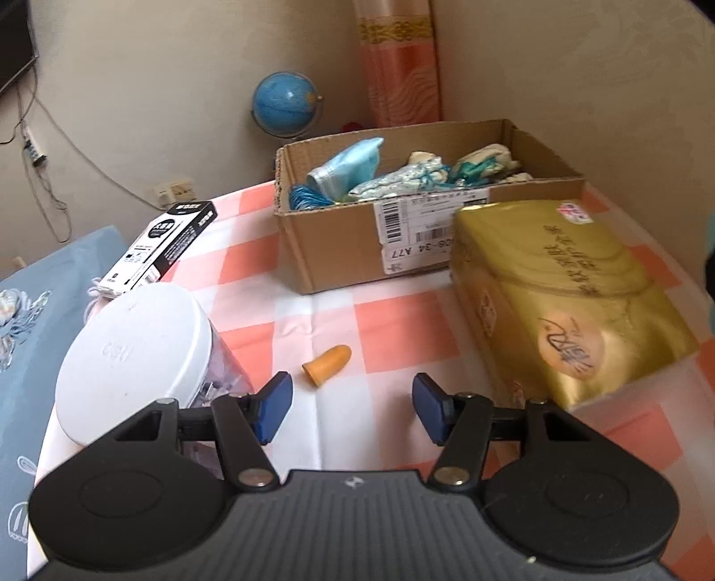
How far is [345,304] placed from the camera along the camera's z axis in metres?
0.23

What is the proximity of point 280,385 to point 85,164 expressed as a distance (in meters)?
1.44

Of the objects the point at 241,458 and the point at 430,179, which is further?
the point at 430,179

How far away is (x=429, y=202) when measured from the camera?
19.1cm

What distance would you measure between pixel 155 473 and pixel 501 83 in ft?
2.03

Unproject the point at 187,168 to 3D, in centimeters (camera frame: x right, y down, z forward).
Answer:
(-62.3, -49.6, 107.1)

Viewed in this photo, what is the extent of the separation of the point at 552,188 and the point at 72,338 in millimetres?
788

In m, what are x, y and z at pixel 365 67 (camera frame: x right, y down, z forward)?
(0.031, -0.620, 0.728)

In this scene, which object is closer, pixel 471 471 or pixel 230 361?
pixel 471 471

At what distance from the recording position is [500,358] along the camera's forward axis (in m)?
0.14

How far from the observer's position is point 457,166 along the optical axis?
0.810 feet

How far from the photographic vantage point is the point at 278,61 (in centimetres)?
87.7

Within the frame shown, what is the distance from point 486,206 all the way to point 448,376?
10.1cm

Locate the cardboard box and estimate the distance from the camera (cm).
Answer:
(340, 242), 20.5 cm

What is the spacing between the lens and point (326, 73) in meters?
0.93

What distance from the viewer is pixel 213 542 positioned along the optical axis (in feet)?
0.13

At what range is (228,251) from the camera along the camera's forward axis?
0.30m

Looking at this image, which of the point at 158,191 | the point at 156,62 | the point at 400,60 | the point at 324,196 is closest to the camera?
the point at 324,196
